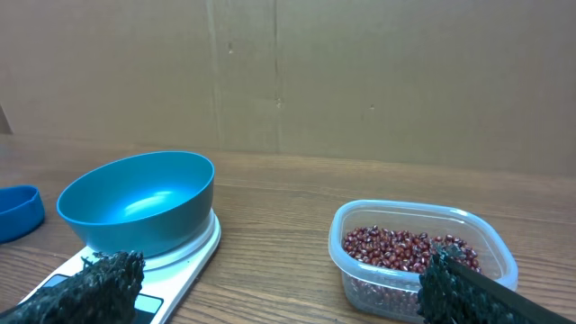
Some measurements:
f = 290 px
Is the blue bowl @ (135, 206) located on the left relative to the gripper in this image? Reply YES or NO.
YES

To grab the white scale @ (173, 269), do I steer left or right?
Left

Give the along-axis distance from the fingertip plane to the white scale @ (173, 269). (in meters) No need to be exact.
Approximately 0.17 m

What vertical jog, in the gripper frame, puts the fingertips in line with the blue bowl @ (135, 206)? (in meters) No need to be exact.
0.15 m down

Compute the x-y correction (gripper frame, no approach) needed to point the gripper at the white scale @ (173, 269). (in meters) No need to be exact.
0.12 m left, 0.17 m down

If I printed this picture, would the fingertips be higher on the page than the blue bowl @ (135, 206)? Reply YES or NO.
NO

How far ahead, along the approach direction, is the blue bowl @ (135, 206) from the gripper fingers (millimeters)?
Approximately 261 mm

